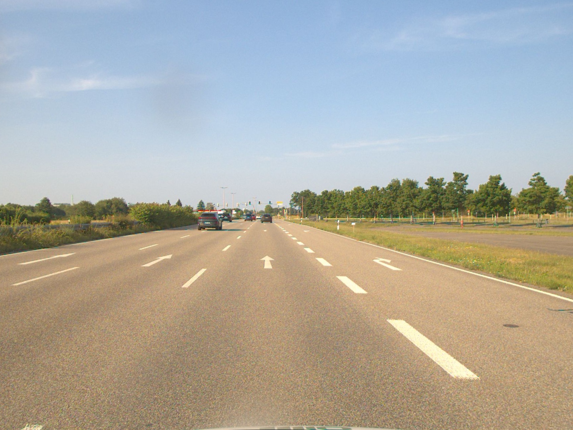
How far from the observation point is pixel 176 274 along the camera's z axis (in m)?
14.6

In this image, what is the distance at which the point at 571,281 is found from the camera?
14107 millimetres

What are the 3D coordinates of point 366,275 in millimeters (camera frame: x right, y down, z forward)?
(2057, 1477, 14837)

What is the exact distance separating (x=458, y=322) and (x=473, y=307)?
4.85 feet

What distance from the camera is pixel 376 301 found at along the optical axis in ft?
34.2

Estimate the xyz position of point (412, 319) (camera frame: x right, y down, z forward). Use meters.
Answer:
(1.87, 1.47, 8.60)

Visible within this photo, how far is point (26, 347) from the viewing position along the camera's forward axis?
6521mm

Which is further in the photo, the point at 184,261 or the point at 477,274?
the point at 184,261

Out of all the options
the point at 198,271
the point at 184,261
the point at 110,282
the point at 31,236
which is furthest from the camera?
the point at 31,236

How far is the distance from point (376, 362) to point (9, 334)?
14.9 ft

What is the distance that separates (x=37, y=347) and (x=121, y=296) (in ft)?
13.4

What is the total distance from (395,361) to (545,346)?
2097 mm

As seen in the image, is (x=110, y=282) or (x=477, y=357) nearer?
(x=477, y=357)

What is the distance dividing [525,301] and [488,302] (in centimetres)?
65

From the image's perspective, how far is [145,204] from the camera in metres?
51.1

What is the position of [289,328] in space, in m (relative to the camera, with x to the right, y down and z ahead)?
(0.04, 1.46, 7.85)

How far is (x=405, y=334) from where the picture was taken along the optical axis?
300 inches

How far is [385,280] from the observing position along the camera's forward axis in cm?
1388

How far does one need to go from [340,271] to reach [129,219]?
30.0 metres

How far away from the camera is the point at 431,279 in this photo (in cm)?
1405

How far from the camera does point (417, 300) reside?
10714 mm

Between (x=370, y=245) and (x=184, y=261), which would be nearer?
(x=184, y=261)

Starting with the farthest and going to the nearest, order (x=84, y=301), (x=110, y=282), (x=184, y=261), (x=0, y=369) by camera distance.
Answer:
(x=184, y=261), (x=110, y=282), (x=84, y=301), (x=0, y=369)
